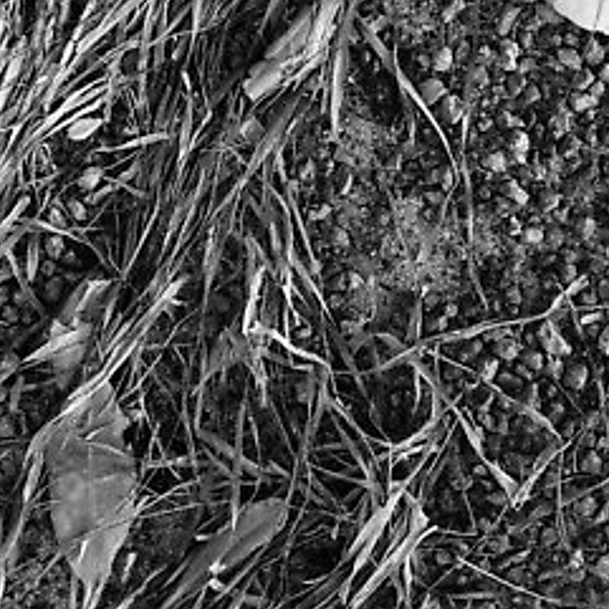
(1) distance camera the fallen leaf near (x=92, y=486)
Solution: 0.908 meters
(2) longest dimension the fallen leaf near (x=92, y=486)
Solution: 0.108 meters
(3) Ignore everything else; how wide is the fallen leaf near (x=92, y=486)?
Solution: 0.040 meters
